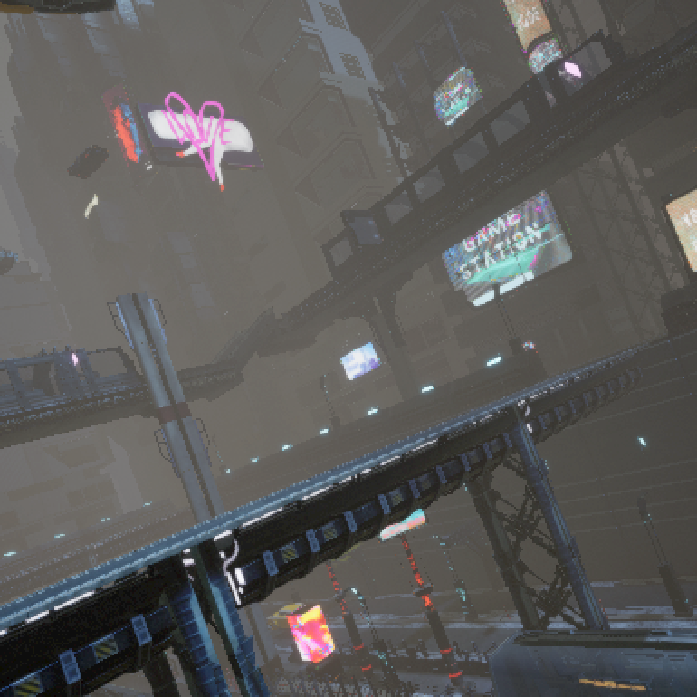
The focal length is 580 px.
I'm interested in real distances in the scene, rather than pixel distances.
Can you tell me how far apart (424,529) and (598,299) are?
20811 millimetres

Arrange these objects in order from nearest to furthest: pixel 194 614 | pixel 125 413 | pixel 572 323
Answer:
pixel 194 614 → pixel 125 413 → pixel 572 323

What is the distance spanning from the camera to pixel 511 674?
59.5 ft

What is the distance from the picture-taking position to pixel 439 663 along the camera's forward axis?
2827 centimetres

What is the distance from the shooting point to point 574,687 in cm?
1734

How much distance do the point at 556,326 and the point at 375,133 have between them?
107ft

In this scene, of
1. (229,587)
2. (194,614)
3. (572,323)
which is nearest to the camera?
(194,614)

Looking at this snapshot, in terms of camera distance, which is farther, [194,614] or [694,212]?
[694,212]

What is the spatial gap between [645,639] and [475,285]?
35.4m

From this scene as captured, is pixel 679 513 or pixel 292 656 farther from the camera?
pixel 292 656

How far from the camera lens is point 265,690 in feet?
37.1

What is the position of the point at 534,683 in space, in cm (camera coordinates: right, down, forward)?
(568, 1025, 1686)

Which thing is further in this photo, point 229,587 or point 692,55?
point 692,55

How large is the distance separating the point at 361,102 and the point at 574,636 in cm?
6025

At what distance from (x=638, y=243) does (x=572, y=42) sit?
47.0 m

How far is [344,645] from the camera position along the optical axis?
3697 centimetres

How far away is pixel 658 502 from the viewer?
1205 inches

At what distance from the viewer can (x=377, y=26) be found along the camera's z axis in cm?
5271

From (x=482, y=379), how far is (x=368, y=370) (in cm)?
2673

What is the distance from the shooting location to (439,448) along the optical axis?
17387 mm

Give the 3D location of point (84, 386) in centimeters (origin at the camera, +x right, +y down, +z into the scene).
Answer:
(-1676, 254, 3586)

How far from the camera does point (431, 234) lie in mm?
38939

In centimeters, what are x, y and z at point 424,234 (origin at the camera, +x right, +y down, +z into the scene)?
(485, -715, 3905)
